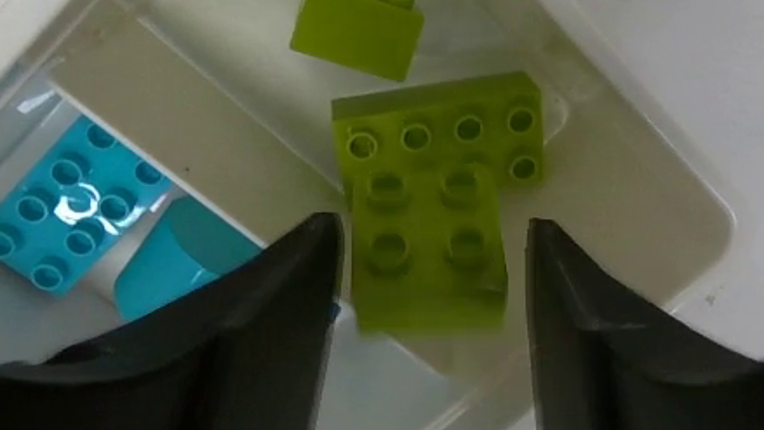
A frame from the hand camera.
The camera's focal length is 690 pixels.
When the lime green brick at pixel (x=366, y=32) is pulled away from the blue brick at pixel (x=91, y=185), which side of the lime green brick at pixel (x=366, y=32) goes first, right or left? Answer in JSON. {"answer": "right"}
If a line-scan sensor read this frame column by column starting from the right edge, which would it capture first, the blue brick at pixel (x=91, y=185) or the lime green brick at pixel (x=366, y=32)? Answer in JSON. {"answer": "the lime green brick"}
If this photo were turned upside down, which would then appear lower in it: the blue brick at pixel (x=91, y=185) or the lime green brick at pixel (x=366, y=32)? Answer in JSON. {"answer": "the lime green brick"}
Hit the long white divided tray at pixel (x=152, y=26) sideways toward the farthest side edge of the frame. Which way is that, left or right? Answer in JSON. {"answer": "right"}
